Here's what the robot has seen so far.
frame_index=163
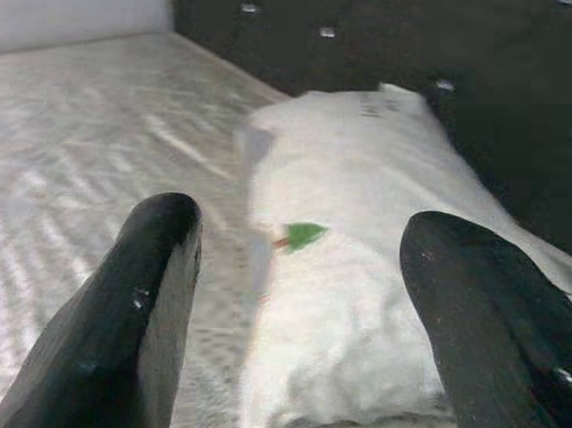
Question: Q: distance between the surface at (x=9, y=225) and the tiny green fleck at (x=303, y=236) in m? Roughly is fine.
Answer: 0.46 metres

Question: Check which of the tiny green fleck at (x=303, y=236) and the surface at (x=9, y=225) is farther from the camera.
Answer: the surface at (x=9, y=225)

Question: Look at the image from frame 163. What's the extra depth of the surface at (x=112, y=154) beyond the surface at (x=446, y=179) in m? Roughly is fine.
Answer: 0.30 metres

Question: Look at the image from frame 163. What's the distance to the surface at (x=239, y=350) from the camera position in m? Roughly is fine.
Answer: 0.54 metres

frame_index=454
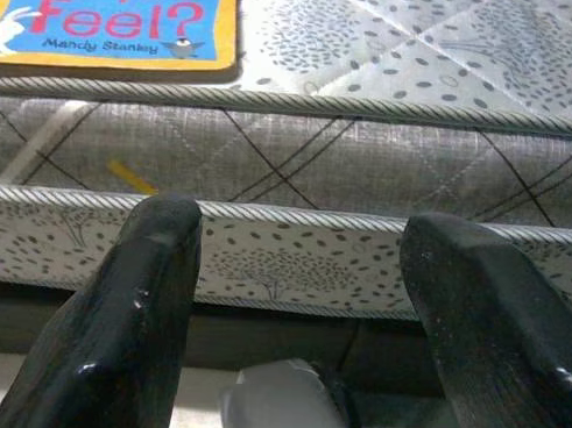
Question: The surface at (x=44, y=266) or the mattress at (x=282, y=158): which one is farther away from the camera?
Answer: the surface at (x=44, y=266)

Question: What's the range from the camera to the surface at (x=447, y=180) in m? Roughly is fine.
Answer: 0.28 metres

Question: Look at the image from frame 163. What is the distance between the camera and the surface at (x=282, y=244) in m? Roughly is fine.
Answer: 0.51 metres

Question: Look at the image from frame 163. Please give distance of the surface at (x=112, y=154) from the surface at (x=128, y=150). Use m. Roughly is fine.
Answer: 0.03 metres

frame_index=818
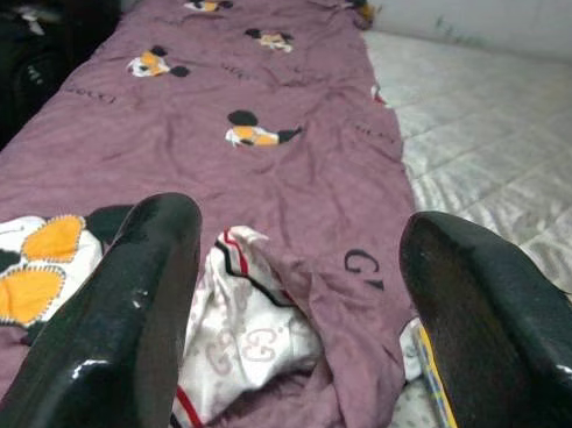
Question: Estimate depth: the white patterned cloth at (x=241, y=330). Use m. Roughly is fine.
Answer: 0.44 metres

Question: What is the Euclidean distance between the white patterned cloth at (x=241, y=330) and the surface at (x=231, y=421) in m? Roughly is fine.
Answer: 0.08 metres

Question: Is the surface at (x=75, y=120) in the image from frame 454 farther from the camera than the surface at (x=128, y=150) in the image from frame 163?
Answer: no

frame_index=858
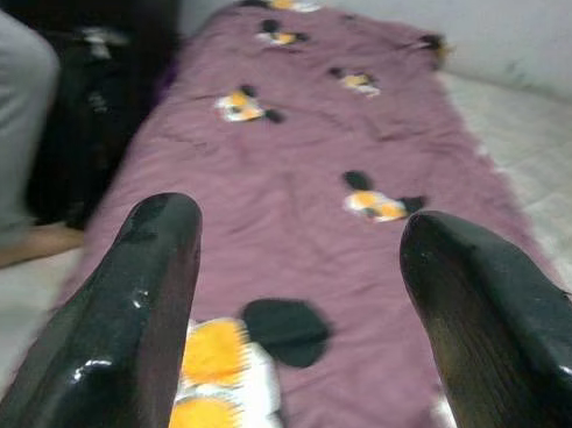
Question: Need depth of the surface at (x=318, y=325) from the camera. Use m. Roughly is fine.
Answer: 0.51 metres

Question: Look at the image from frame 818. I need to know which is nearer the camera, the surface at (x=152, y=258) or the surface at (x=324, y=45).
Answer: the surface at (x=152, y=258)

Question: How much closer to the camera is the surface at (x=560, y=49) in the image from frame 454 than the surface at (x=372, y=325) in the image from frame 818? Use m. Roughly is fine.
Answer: 0.11 metres

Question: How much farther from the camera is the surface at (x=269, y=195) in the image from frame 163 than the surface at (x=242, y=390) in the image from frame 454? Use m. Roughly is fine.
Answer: 0.29 metres

